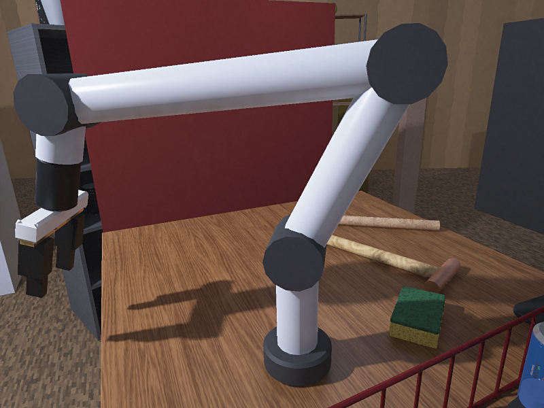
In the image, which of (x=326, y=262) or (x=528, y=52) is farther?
(x=326, y=262)

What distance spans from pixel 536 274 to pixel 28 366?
1657mm

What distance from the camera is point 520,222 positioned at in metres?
0.658

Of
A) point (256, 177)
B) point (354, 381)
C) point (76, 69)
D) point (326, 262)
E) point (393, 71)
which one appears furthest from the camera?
point (256, 177)

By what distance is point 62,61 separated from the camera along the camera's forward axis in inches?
60.38

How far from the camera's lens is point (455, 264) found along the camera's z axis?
719 millimetres

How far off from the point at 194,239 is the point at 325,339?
0.490m

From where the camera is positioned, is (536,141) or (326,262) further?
(326,262)

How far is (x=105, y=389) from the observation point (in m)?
0.484

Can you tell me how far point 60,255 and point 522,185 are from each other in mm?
752

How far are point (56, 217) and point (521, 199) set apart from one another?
0.722 metres

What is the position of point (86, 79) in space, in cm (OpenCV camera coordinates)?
(-21.2, -14.2, 43.6)

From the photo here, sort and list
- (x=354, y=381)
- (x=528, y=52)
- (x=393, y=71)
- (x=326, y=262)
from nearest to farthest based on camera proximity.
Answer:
(x=393, y=71)
(x=354, y=381)
(x=528, y=52)
(x=326, y=262)

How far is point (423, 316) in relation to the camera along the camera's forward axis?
559mm

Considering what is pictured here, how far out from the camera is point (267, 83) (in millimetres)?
384

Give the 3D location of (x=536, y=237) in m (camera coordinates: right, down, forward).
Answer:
(1.656, 0.211, 2.393)

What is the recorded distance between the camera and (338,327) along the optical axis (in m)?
0.589

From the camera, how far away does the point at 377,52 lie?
34.4cm

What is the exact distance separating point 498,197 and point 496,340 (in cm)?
26.5

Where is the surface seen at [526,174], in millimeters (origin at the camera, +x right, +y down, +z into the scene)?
(424, -49, 636)

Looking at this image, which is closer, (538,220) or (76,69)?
(538,220)

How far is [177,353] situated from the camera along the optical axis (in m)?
0.543

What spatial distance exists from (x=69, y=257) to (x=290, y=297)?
0.350 meters
